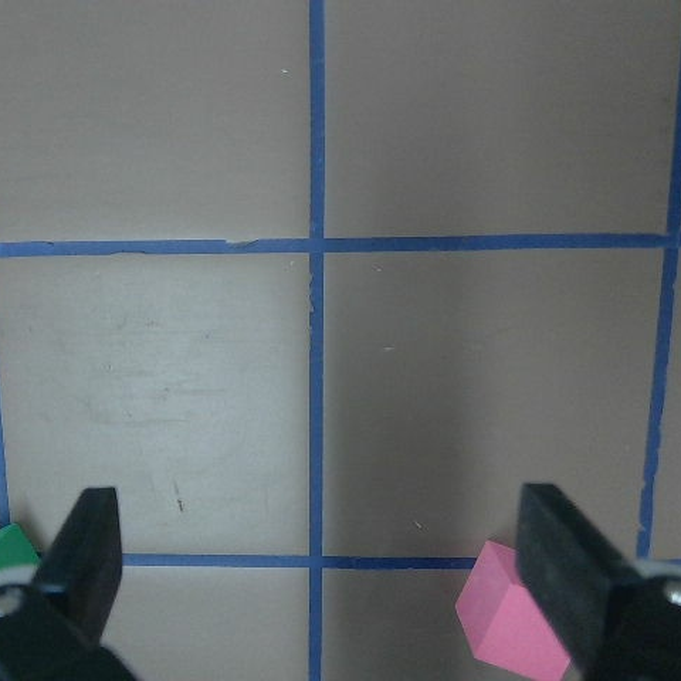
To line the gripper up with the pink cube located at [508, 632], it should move 5.5 inches to the right and 8.2 inches down.
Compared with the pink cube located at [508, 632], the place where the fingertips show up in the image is higher.
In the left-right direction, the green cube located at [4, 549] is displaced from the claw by 8.4 inches to the left.
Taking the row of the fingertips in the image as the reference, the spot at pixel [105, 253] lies above it.
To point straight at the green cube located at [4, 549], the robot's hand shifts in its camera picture down.
